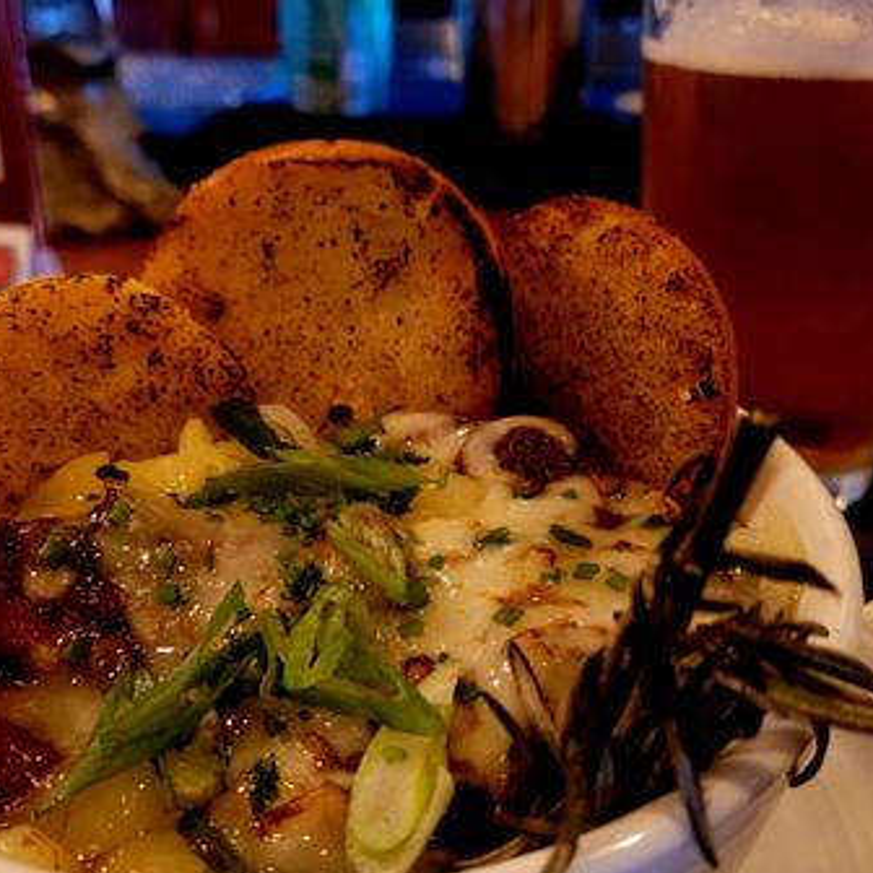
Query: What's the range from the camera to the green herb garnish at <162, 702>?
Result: It's about 29.0 cm away.
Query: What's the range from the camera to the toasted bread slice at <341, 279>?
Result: It's about 39.2 cm away.
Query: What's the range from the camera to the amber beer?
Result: It's about 44.8 cm away.
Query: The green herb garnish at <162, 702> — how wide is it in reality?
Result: Close to 1.3 cm.
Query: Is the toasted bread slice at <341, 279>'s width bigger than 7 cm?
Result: Nope
